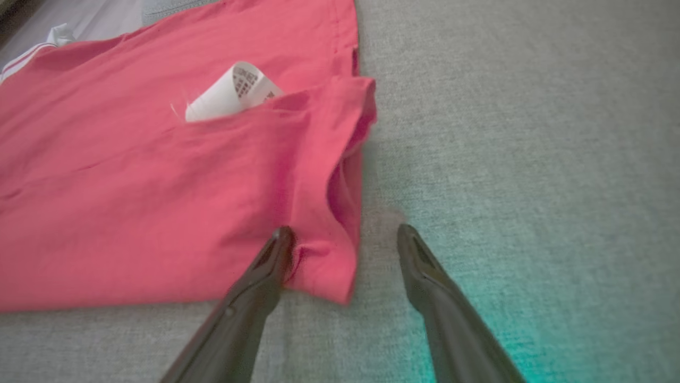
Find the depth of the garment at (159, 186). Use millimetres. Return JSON.
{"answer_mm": 110}
Find the depth of the white care label at (234, 90). Use millimetres. Return JSON.
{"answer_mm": 101}
Find the depth of pixel (404, 250). Use millimetres. Return JSON.
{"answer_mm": 90}
